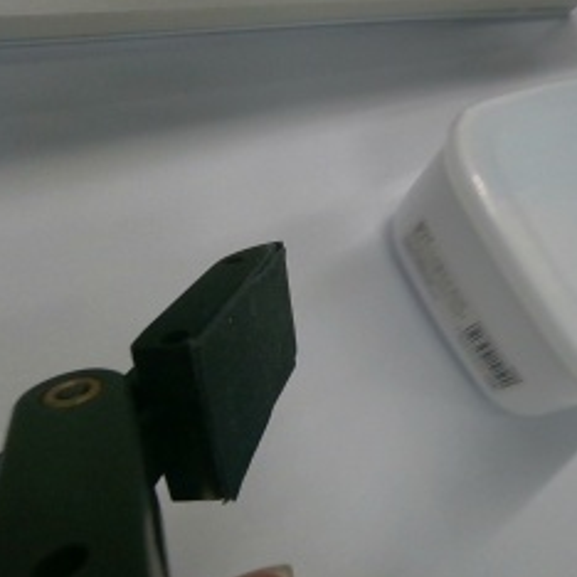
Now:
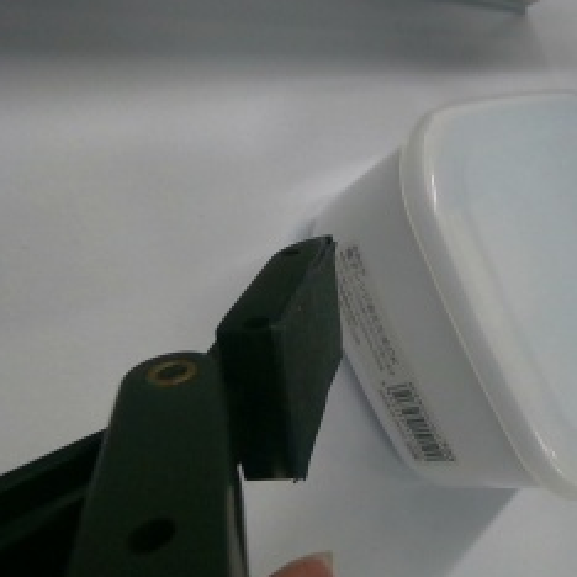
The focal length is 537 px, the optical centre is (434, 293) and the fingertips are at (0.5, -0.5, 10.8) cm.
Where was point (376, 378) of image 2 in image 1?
[450, 322]
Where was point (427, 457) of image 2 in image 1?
[503, 383]
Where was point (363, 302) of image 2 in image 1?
[434, 263]
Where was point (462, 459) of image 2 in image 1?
[532, 384]
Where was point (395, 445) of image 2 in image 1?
[472, 375]
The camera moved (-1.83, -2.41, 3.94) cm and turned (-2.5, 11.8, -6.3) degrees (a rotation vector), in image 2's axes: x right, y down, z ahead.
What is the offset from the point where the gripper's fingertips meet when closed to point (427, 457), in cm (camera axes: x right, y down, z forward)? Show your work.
In image 1: (503, 383)
Lens distortion: small
Without the rotation = (503, 383) rotated by (2.5, -11.8, 6.3) degrees = (383, 360)
Shift in y = 360 - 457 = -97 px
Pixels from centre = 360 - 293 = 67 px
Depth = (focal length * move down - pixels from centre * move ahead) / shift = (537 * (-2.41) - 67 * 3.94) / (-97) = (-1294.17 - 263.98) / (-97) = -1558.15 / (-97) = 16.1 cm
Right of the camera = (x - centre x) * depth / focal length = (427 - 434) * 16.1 / 537 = -0.2 cm
Down from the camera = (y - centre y) * depth / focal length = (457 - 293) * 16.1 / 537 = 4.9 cm
Offset = (right, down, depth) - fingertips = (-0.2, 4.9, 16.1) - (0.5, -0.5, 10.8) = (-0.7, 5.4, 5.3) cm
Would closing now pinch that exact spot? no
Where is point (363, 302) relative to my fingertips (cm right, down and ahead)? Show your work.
In image 1: (434, 263)
Lens distortion: small
Without the rotation = (434, 263) rotated by (2.5, -11.8, 6.3) degrees = (327, 233)
Shift in y = 233 - 302 = -69 px
Pixels from centre = 233 - 293 = -60 px
Depth = (focal length * move down - pixels from centre * move ahead) / shift = (537 * (-2.41) - (-60) * 3.94) / (-69) = (-1294.17 - (-236.4)) / (-69) = -1057.77 / (-69) = 15.3 cm
Right of the camera = (x - centre x) * depth / focal length = (363 - 434) * 15.3 / 537 = -2.0 cm
Down from the camera = (y - centre y) * depth / focal length = (302 - 293) * 15.3 / 537 = 0.3 cm
Offset = (right, down, depth) - fingertips = (-2.0, 0.3, 15.3) - (0.5, -0.5, 10.8) = (-2.5, 0.8, 4.5) cm
Would closing now pinch that exact spot? no
